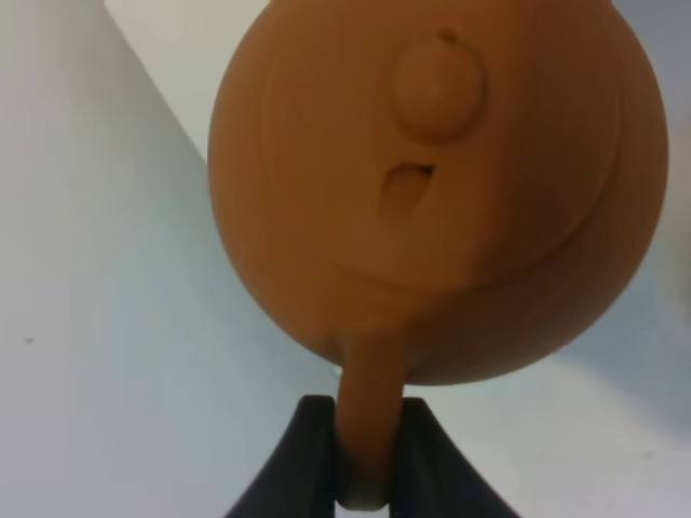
**Camera distance of the surface at <554, 391>?**
Looks like 24.7 centimetres.

**Camera distance of the surface at <105, 213>?**
Looks like 37.0 centimetres.

**Camera distance of the surface at <289, 378>?**
Looks like 37.7 centimetres.

